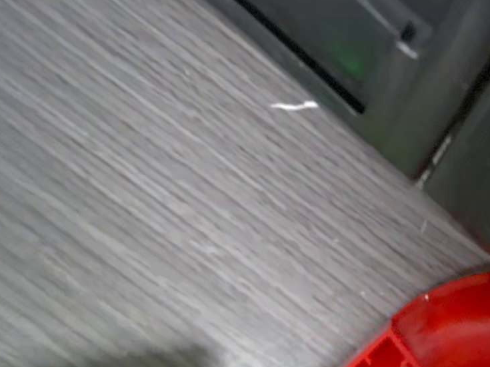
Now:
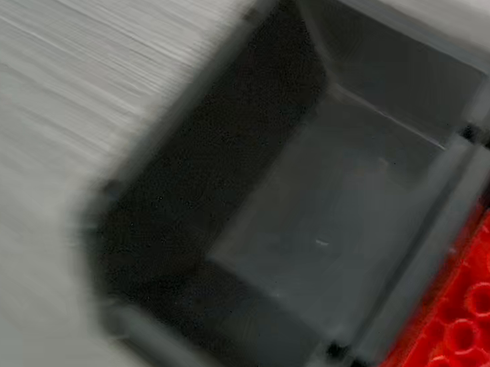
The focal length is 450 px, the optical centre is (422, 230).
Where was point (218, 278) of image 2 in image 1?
out of view
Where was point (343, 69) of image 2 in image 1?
out of view
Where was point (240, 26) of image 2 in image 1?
out of view
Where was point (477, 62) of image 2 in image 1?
out of view
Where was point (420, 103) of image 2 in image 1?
out of view
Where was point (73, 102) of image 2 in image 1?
out of view
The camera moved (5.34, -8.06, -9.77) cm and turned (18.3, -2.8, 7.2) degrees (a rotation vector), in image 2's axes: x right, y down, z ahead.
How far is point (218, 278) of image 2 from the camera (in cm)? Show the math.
In image 1: out of view, so can't triangulate
Estimated depth ≈ 24.3 cm
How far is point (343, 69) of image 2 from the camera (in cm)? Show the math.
In image 1: out of view, so can't triangulate
Estimated depth ≈ 25.3 cm
